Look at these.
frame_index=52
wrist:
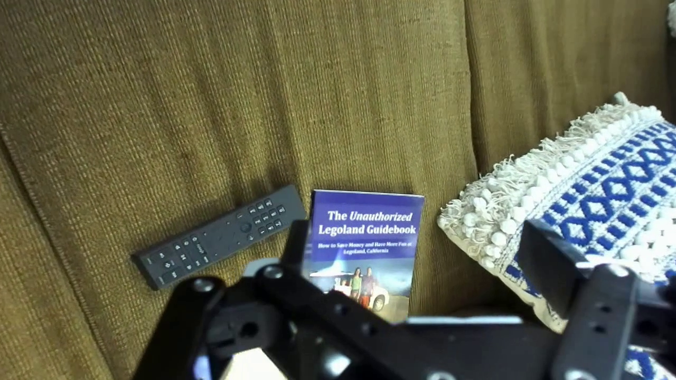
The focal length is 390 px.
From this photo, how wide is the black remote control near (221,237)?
Approximately 4.2cm

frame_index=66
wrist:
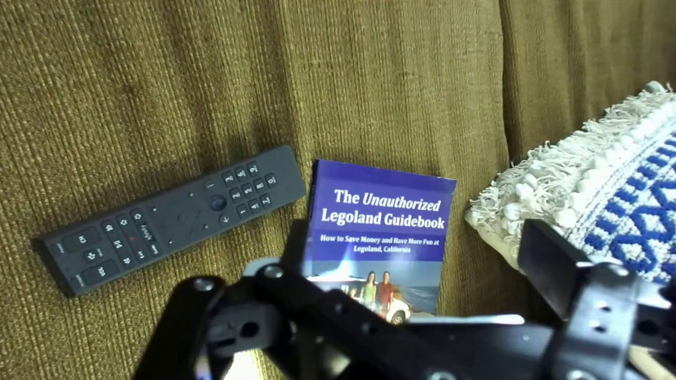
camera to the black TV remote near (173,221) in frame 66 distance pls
Approximately 27.3cm

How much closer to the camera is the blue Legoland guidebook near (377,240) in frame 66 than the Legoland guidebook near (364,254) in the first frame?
13.3cm

